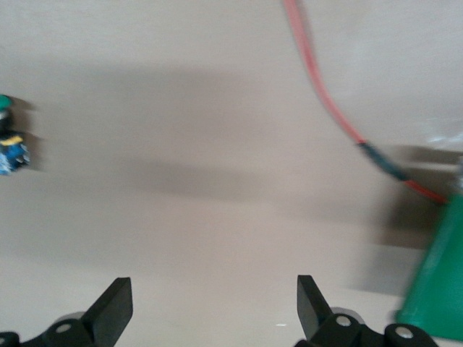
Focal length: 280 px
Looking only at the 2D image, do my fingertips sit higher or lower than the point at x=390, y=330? The fingertips are higher in the 2D image.
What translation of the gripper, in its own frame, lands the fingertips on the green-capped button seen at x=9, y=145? 8.7 inches to the left, 3.3 inches up and 5.1 inches forward in the hand's frame.
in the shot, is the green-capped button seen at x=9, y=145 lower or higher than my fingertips The green-capped button seen at x=9, y=145 is higher in the shot.
